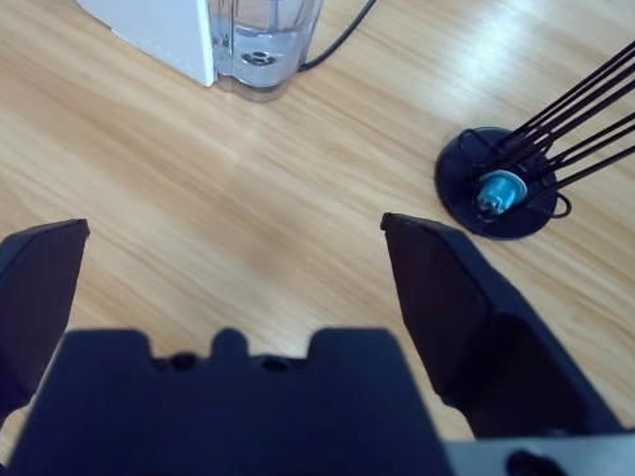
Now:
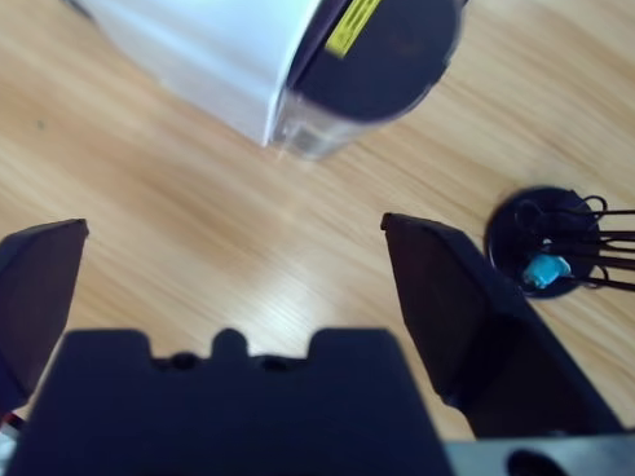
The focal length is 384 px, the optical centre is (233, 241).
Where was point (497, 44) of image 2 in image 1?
[424, 12]
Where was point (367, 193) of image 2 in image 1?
[314, 134]
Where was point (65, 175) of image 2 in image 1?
[5, 111]
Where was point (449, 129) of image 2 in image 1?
[388, 79]
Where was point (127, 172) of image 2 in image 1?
[70, 109]
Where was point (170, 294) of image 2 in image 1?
[100, 230]
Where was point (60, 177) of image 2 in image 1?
[0, 113]
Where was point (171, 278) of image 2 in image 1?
[103, 214]
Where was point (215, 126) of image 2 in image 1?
[162, 70]
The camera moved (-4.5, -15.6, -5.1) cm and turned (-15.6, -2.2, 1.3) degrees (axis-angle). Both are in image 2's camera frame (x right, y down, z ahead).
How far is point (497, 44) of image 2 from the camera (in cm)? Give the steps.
Same point in image 1: (424, 12)
Lens distortion: small
Without the rotation = (424, 12) rotated by (15.6, 2.2, -1.3) degrees = (486, -177)
Parallax in y = -177 - 44 = -221 px
Pixels from centre = -177 - 241 = -418 px
Depth = (focal length × move down - pixels from centre × move ahead) / parallax = (384 × (-15.6) - (-418) × (-5.1)) / (-221) = (-5990.4 - 2131.8) / (-221) = -8122.2 / (-221) = 36.8 cm
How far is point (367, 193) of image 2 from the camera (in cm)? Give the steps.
Same point in image 1: (314, 134)
Lens distortion: small
Without the rotation = (314, 134) rotated by (15.6, 2.2, -1.3) degrees = (337, 5)
Parallax in y = 5 - 193 = -188 px
Pixels from centre = 5 - 241 = -236 px
Depth = (focal length × move down - pixels from centre × move ahead) / parallax = (384 × (-15.6) - (-236) × (-5.1)) / (-188) = (-5990.4 - 1203.6) / (-188) = -7194 / (-188) = 38.3 cm
